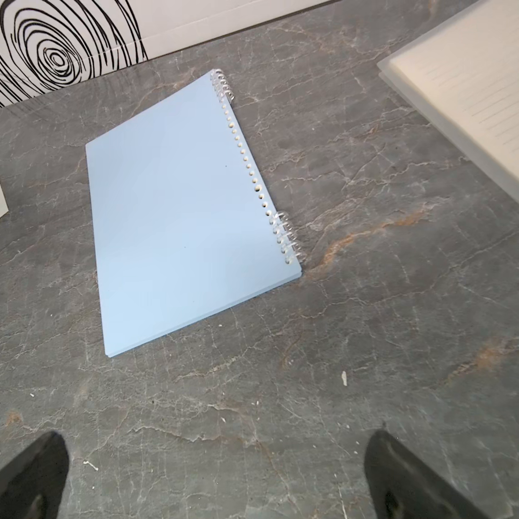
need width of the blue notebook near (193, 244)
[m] Roughly 0.184 meters.
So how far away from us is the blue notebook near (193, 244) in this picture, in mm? Roughly 289 millimeters.
